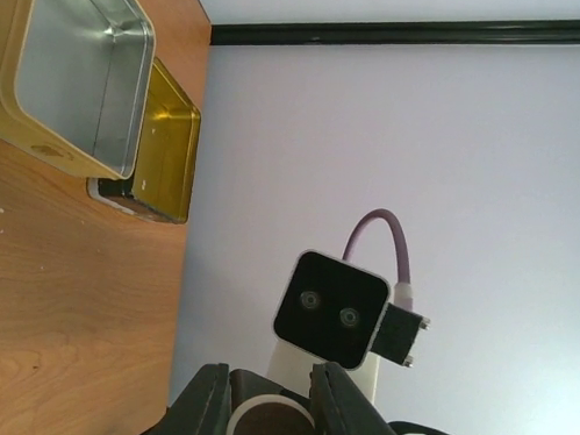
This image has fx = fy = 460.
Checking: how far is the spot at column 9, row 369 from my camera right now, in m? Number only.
0.382
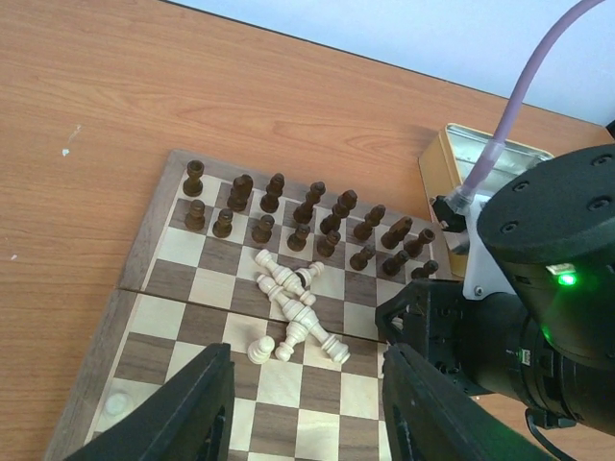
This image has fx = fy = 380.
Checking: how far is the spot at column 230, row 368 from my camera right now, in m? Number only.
0.095
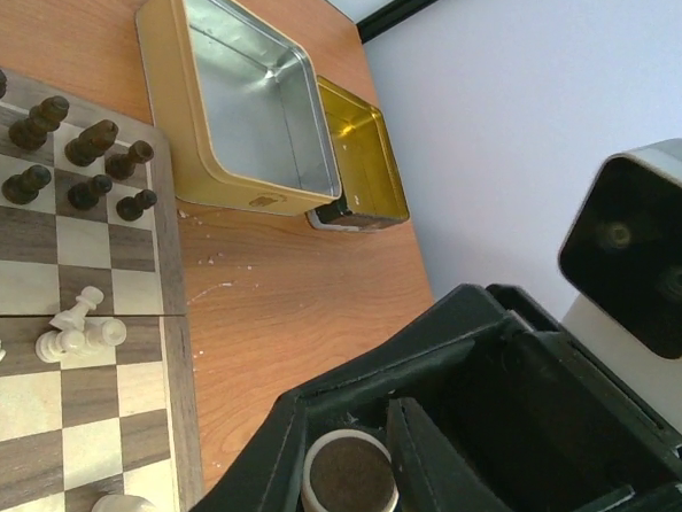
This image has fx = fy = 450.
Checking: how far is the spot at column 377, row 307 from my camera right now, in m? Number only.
0.595
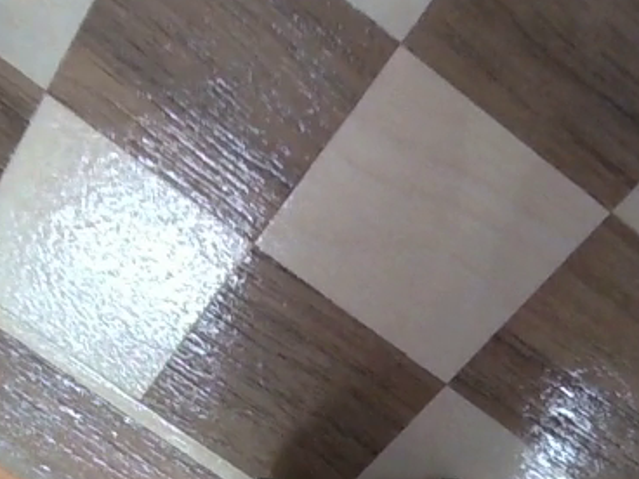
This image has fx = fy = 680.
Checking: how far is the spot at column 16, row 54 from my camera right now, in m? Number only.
0.083
